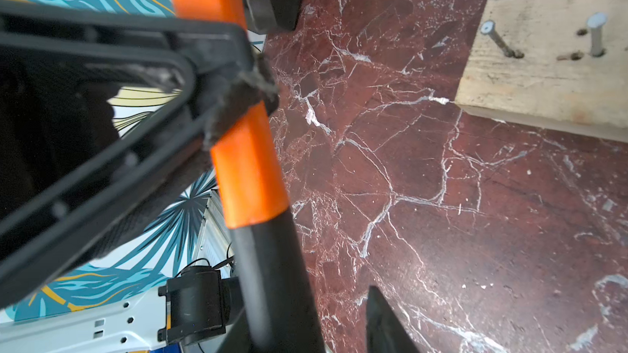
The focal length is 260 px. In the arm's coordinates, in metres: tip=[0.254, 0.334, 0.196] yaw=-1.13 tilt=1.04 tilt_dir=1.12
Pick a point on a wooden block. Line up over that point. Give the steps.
Wooden block: at (574, 78)
Going straight down, the gripper lands at: (478, 261)
Offset right in the image: about 0.081 m
Offset up in the image: about 0.109 m
Image right, in the arm's axes = (cos(yaw), sin(yaw)) = (cos(-1.13), sin(-1.13)) = (0.427, -0.904)
Image up, in the arm's axes = (-sin(yaw), cos(yaw)) = (0.904, 0.427)
Move = offset right * image right + offset up * image up = 0.081 * (0.427, -0.904) + 0.109 * (0.904, 0.427) = (0.133, -0.027) m
New position = tip + move = (0.254, 0.334) + (0.133, -0.027) = (0.387, 0.307) m
Length of the move = sqrt(0.133^2 + (-0.027)^2) = 0.136 m
Lined up before moving (within 0.02 m)? 0.136 >= 0.02, so no
